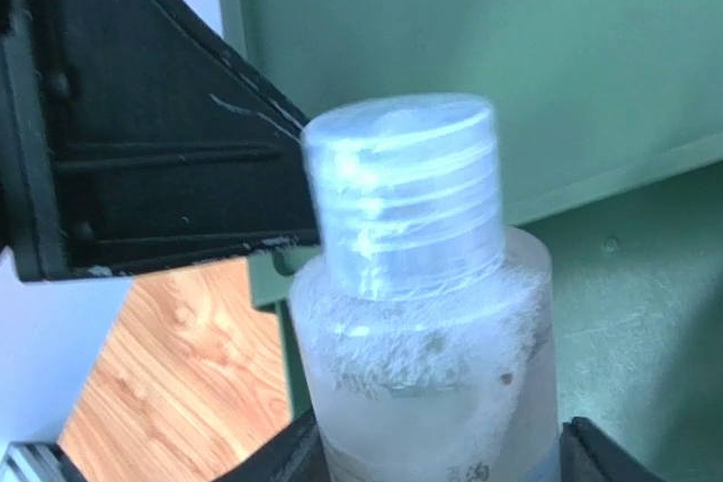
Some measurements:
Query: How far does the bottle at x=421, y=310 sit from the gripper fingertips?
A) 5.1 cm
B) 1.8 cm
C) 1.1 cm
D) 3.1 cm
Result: A
